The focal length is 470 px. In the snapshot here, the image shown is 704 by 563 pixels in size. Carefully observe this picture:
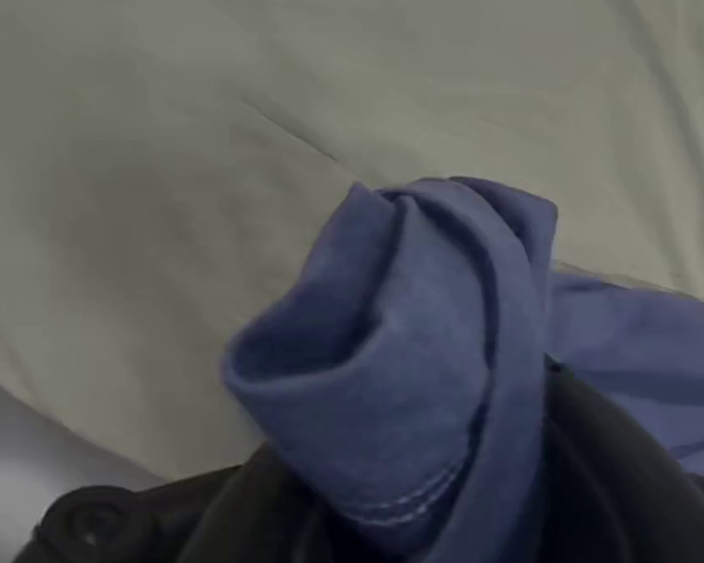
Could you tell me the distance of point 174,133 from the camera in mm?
179

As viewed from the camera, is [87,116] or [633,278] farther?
[633,278]

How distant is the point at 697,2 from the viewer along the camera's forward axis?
218mm

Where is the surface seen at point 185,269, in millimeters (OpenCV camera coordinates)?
(-66, -2, 185)

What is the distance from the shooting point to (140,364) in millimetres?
183

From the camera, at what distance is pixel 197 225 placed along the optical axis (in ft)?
0.604

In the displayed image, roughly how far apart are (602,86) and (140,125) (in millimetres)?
227

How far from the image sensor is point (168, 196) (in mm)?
181

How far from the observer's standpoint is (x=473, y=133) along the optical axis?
0.202 m

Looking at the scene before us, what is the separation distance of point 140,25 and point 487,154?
0.547 feet

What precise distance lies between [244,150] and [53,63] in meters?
0.095

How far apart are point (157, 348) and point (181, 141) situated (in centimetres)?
8.1

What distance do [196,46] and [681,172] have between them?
265 mm

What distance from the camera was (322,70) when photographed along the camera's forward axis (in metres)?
0.188

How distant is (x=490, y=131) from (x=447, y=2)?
0.067 m

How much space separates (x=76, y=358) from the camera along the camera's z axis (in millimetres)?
179

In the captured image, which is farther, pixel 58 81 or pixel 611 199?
pixel 611 199

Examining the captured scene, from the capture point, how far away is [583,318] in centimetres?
21.0

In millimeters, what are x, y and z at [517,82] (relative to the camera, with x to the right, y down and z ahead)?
(79, -95, 203)

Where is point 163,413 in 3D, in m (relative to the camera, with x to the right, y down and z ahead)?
(-0.078, 0.057, 0.187)
